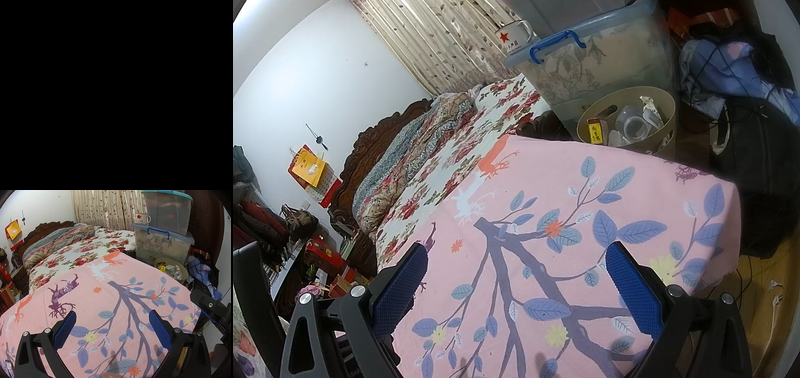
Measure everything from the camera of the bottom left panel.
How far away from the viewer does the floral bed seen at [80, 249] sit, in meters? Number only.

0.952

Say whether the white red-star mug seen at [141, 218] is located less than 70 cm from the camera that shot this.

yes

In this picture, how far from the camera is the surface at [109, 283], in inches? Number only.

14.1

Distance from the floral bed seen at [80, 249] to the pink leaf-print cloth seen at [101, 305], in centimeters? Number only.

90.2

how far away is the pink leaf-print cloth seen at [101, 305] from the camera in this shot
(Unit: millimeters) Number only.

278

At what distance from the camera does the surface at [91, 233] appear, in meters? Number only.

1.323

